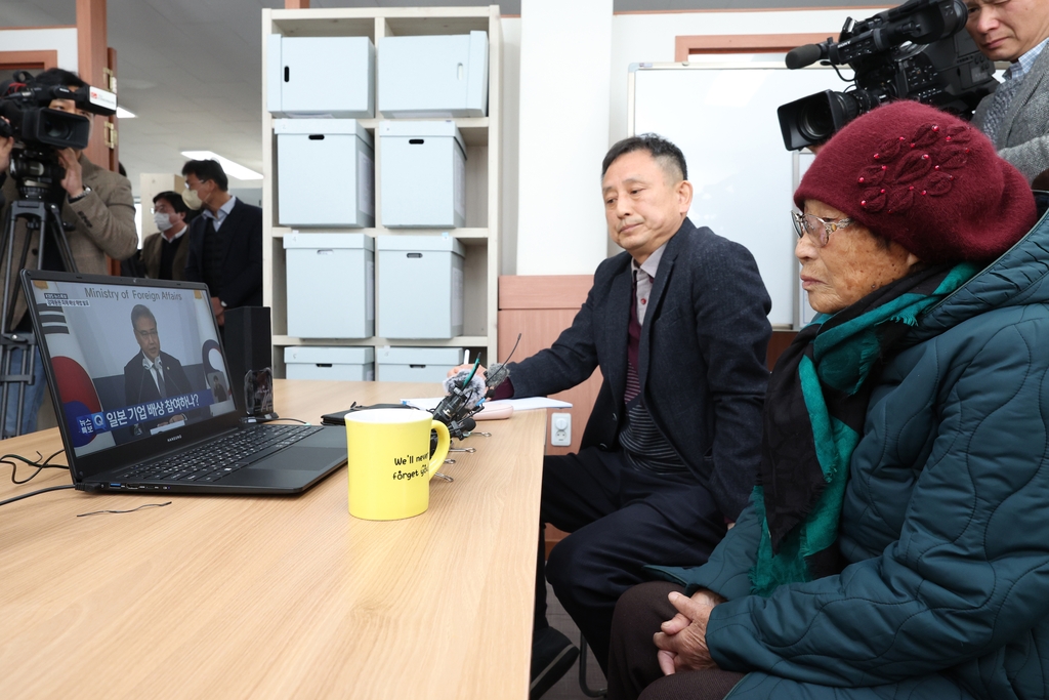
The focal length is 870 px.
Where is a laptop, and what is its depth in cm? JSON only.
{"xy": [160, 393], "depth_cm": 106.9}
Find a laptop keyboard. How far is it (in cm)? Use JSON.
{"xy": [222, 454], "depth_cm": 105.8}
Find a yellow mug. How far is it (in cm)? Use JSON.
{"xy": [391, 462], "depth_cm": 84.7}
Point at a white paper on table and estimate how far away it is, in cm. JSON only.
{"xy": [514, 403], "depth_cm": 155.0}
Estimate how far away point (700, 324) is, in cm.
151.6
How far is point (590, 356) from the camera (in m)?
1.823
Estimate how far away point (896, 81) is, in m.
1.738
